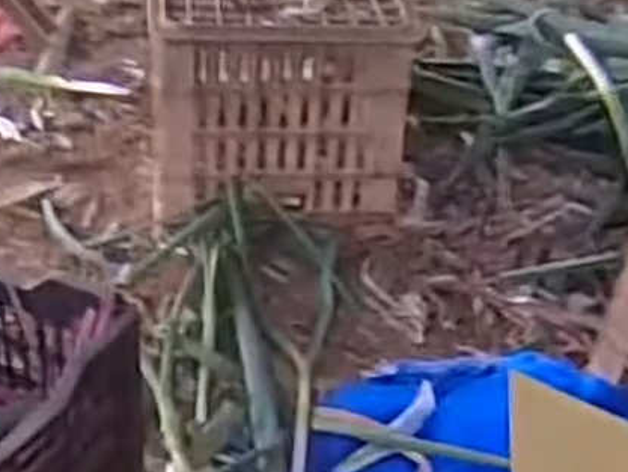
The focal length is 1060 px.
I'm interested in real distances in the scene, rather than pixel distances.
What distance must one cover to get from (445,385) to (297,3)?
51.3cm

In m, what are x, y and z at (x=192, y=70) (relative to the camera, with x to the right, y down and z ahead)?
(-0.148, -0.198, 1.309)

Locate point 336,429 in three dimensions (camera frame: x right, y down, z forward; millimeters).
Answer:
(24, 207, 1130)

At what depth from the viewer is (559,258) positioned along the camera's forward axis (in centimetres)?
143.5

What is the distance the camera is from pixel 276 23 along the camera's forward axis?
1.309 m

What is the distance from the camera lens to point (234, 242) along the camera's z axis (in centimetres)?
136.2

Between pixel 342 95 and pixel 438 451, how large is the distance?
1.711ft

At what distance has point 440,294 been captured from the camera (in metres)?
1.349

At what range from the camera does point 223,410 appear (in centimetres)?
114.4

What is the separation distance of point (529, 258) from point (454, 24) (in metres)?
0.741

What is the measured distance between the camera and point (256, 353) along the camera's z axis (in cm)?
122.2

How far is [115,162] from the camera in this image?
62.17 inches

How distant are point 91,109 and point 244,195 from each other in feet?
1.324

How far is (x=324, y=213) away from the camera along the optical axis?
4.721ft

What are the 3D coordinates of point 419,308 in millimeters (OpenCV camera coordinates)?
(131, 91, 1328)

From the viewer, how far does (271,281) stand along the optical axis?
1338mm

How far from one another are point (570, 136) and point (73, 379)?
103.5cm

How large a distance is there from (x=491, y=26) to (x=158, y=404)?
3.862 ft
